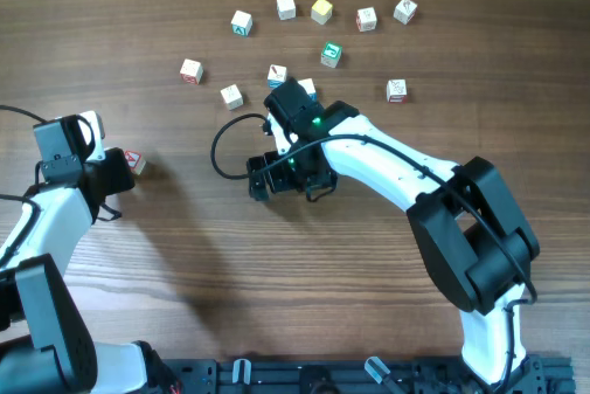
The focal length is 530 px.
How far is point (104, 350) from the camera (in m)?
0.59
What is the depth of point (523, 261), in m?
0.51
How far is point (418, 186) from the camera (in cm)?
51.5
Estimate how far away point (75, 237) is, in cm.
58.8
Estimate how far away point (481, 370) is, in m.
0.66
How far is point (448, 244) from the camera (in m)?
0.49
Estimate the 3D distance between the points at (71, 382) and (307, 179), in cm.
45.0
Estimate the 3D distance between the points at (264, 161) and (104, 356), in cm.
36.2
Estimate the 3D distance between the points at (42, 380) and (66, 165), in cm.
32.4
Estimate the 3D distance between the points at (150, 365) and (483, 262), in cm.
44.7
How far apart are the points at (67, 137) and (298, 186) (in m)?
0.33
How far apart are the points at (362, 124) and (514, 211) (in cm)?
19.8
